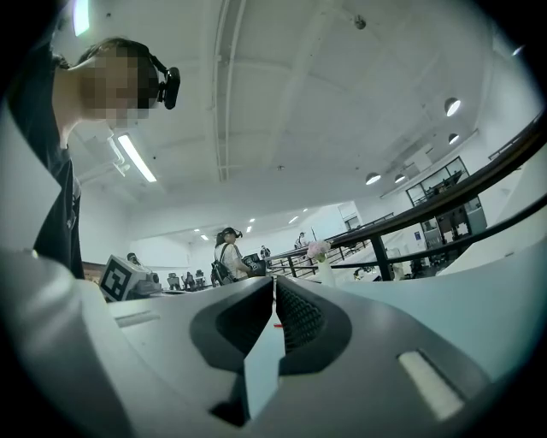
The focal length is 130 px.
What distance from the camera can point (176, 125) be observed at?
1.711 meters

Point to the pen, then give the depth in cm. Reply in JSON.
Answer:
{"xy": [278, 325], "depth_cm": 47.4}

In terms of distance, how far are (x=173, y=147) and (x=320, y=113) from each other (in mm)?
3172

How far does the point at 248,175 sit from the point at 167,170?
2.138 metres

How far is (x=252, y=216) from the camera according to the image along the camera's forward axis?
11.827 feet

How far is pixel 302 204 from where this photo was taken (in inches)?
160.73

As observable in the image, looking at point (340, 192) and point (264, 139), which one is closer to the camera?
point (264, 139)

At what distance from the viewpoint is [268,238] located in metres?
5.432

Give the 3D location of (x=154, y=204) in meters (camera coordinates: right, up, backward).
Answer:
(-3.248, 0.316, -2.867)

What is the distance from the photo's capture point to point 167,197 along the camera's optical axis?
301.7 cm

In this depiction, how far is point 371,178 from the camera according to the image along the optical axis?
10.565ft

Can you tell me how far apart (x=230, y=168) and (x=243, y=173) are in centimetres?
42.9

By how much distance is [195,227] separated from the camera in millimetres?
3119

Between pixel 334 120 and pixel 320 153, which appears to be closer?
pixel 334 120

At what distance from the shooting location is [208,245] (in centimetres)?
508.8

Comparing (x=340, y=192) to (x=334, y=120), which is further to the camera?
(x=340, y=192)

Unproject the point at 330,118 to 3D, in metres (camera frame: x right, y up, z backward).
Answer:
(1.366, 2.281, -2.502)

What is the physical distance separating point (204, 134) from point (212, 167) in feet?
2.995
